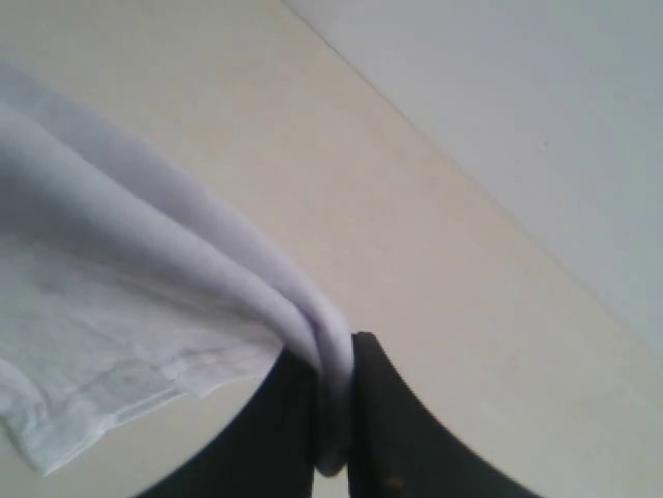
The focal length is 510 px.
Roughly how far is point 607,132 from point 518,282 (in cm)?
15.3

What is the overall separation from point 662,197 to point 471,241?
14.3 cm

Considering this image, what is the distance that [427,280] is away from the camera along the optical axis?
0.413m

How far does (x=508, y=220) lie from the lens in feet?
1.579

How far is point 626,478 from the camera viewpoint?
1.432 feet

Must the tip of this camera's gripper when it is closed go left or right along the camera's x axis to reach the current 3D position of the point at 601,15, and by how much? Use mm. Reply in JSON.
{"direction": "right", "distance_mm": 163}

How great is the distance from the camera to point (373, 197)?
41.9 cm

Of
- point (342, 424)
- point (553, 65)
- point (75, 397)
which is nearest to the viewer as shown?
point (342, 424)

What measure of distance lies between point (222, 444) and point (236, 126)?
33.3cm

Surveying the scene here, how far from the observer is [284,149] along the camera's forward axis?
1.300 ft

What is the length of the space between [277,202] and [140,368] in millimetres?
148

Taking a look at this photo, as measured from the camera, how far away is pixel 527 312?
45.1 centimetres

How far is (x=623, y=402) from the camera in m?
0.466

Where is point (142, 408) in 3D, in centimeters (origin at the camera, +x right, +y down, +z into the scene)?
(-10.3, 9.9, 28.2)

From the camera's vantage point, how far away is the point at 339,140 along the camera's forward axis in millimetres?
424

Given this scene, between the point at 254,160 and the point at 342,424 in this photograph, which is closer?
the point at 342,424

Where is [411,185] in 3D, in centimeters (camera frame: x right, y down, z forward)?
(7.1, -3.7, 44.3)

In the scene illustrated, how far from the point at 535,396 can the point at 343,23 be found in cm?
34.6

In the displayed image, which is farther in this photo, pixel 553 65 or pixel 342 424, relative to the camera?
pixel 553 65

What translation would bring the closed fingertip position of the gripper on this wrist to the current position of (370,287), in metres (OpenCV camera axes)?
(0.031, 0.014, 0.266)

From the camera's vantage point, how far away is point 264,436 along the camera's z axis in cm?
7.5

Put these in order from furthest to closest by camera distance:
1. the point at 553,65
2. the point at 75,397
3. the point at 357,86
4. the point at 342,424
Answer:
the point at 357,86
the point at 553,65
the point at 75,397
the point at 342,424

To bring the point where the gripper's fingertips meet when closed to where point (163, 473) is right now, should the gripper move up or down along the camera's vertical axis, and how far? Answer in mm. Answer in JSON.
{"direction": "down", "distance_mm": 100}

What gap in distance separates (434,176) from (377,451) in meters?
0.405

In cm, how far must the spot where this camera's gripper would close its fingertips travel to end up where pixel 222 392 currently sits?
20.6

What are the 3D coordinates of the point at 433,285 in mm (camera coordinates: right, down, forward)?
(84, 47, 414)

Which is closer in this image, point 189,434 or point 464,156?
point 189,434
